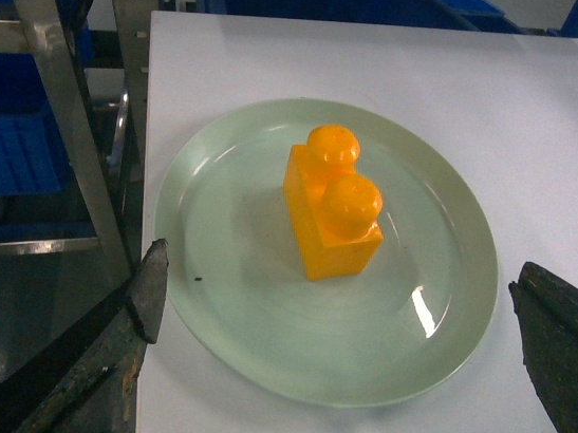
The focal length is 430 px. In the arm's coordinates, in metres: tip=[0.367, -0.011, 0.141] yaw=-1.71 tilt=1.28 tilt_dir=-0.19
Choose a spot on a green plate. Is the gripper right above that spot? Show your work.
Green plate: at (370, 338)
Where the gripper would land: (287, 403)
Gap right in the image ≈ 0.044 m
Gap up in the image ≈ 0.035 m
Image right, in the arm's axes = (cos(yaw), sin(yaw)) = (cos(-1.71), sin(-1.71)) = (-0.139, -0.990)
Image up, in the arm's axes = (-sin(yaw), cos(yaw)) = (0.990, -0.139)
Move = gap right × image right + gap up × image up = 0.044 × (-0.139, -0.990) + 0.035 × (0.990, -0.139) = (0.029, -0.048) m
New position = tip + move = (0.367, -0.011) + (0.029, -0.048) = (0.396, -0.059) m
Distance to move = √(0.029² + (-0.048)²) = 0.056 m
Lined up (within 0.02 m)? 0.056 ≥ 0.02, so no
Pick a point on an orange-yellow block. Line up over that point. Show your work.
Orange-yellow block: at (335, 205)
Where the gripper would land: (287, 403)
Gap right in the image ≈ 0.016 m
Gap up in the image ≈ 0.071 m
Image right, in the arm's axes = (cos(yaw), sin(yaw)) = (cos(-1.71), sin(-1.71)) = (-0.139, -0.990)
Image up, in the arm's axes = (-sin(yaw), cos(yaw)) = (0.990, -0.139)
Move = gap right × image right + gap up × image up = 0.016 × (-0.139, -0.990) + 0.071 × (0.990, -0.139) = (0.068, -0.026) m
New position = tip + move = (0.367, -0.011) + (0.068, -0.026) = (0.435, -0.037) m
Distance to move = √(0.068² + (-0.026)²) = 0.073 m
Already lined up (within 0.02 m)? 0.073 ≥ 0.02, so no
